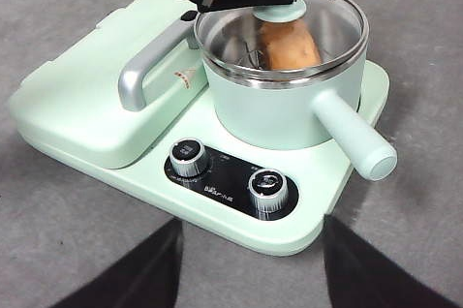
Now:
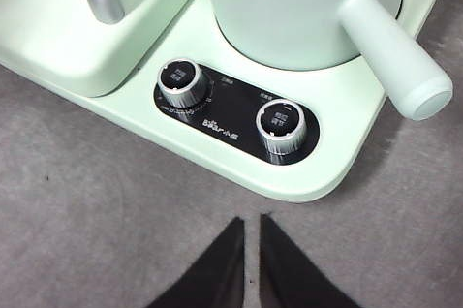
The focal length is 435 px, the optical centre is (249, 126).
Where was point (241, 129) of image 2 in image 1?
[236, 192]
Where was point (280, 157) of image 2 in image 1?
[267, 215]
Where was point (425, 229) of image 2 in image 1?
hidden
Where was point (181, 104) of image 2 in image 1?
[187, 173]
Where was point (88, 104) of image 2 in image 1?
[107, 175]
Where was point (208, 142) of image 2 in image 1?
[208, 204]
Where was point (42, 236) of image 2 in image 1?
[53, 293]
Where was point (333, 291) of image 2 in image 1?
on the gripper
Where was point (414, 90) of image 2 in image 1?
[368, 155]
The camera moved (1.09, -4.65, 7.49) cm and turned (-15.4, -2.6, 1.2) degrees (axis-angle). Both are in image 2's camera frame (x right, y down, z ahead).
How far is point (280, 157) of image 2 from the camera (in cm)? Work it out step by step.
Same point in image 1: (267, 215)
Lens distortion: small
Without the rotation = (267, 215) rotated by (15.4, 2.6, -1.2) degrees = (287, 96)
Parallax in y = 96 − 157 = -61 px
Pixels from centre = 96 − 126 = -30 px
Depth = (focal length × move down − pixels from centre × move ahead) / parallax = (435 × (-4.65) − (-30) × 7.49) / (-61) = (-2022.75 − (-224.7)) / (-61) = -1798.05 / (-61) = 29.5 cm
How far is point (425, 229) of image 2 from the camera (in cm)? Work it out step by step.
Same point in image 1: hidden, so can't triangulate
Depth by eye ≈ 30.9 cm
